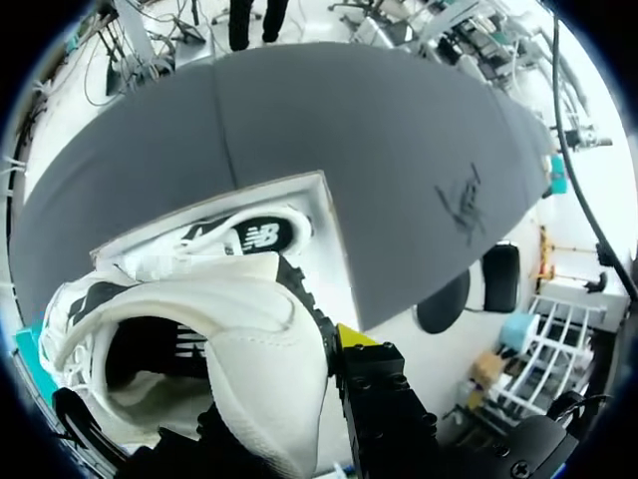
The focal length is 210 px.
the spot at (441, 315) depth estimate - 73.3 cm
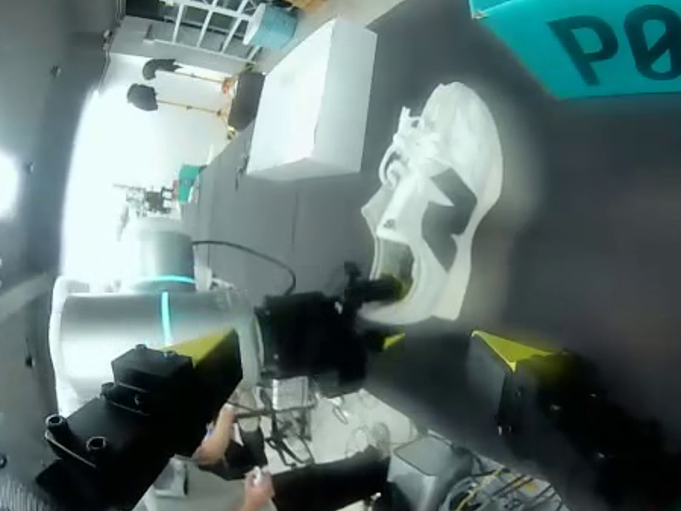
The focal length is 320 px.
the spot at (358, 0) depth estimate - 193.1 cm
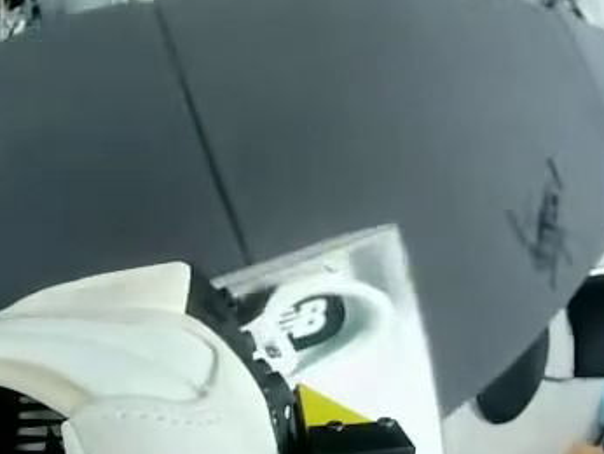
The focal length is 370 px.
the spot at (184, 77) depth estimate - 37.7 cm
